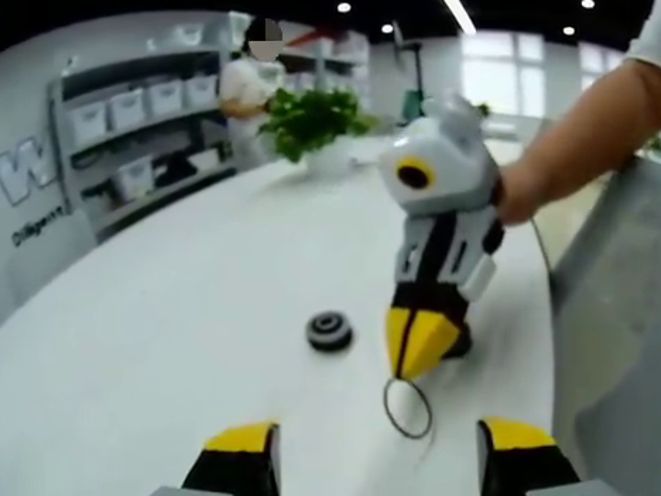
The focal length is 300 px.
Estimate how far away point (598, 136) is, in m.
0.210
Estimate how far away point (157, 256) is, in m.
0.509
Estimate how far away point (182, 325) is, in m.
0.310
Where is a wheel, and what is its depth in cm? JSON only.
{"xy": [328, 329], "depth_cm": 26.2}
